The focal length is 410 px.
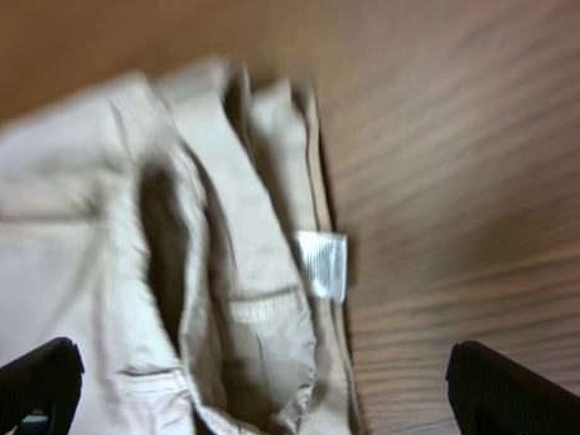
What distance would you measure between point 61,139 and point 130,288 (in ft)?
0.429

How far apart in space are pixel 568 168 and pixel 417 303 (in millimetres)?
99

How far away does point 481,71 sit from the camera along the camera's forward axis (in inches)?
8.22

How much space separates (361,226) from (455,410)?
14.8 cm

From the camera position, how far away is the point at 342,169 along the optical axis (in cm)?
23.9

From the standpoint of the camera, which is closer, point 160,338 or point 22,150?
point 160,338

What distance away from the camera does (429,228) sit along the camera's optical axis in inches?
8.89

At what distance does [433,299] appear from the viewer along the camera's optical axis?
0.229 metres

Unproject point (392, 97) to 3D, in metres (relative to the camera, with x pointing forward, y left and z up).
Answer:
(0.225, -0.055, 0.065)

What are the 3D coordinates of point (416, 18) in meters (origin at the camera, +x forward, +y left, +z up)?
(0.216, -0.066, 0.104)

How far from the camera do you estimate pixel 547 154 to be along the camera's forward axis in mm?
203

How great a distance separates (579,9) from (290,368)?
22.9 centimetres

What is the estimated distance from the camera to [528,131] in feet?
0.672

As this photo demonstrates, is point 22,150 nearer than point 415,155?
No

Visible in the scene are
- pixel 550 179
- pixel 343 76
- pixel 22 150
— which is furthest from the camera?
pixel 22 150

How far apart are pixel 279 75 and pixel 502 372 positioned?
0.684 ft

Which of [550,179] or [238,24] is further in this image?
[238,24]

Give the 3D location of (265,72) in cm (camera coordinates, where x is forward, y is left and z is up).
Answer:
(24.8, 1.5, 8.9)

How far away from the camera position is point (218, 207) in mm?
225

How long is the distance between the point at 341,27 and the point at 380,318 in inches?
6.58

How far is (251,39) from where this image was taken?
24.9 cm

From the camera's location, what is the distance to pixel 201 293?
0.220 metres

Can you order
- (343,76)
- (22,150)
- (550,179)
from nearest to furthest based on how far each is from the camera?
(550,179) → (343,76) → (22,150)
